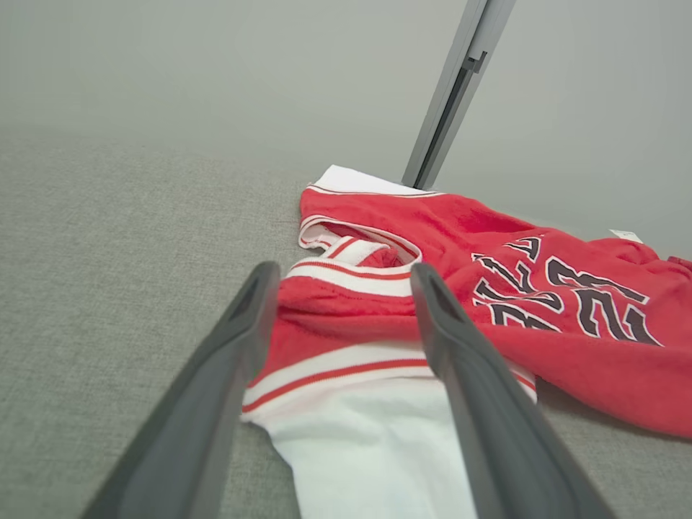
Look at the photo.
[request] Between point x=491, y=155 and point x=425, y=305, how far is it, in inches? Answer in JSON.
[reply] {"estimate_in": 26.9}
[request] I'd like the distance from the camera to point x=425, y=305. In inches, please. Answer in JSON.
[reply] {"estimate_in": 3.5}
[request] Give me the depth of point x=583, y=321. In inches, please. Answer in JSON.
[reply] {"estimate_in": 9.0}
